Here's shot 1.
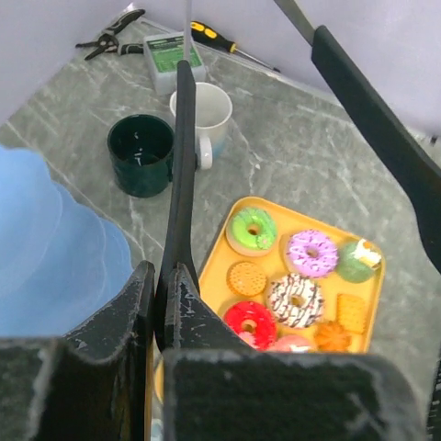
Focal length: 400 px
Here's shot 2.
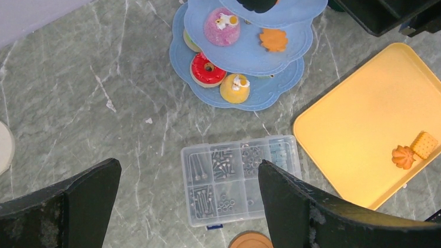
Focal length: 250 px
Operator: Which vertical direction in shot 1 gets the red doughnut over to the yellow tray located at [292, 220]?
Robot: Up.
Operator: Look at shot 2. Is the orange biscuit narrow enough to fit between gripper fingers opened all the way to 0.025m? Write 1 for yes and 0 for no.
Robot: 0
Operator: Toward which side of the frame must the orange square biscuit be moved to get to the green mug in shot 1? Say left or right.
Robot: Left.
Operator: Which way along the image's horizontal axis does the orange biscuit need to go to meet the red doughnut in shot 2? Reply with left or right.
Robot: Left.
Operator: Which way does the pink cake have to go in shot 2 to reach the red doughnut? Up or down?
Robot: Down.
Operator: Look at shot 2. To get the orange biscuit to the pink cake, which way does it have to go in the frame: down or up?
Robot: Up.
